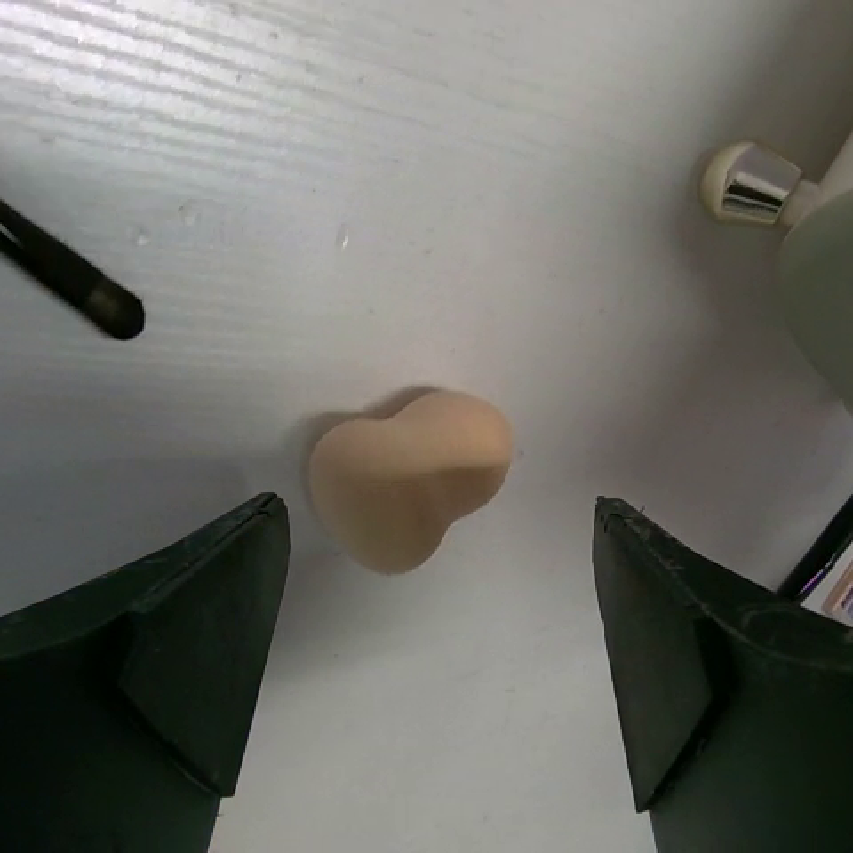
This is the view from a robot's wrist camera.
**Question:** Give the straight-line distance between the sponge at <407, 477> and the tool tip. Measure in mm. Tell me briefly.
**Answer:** Approximately 14 millimetres.

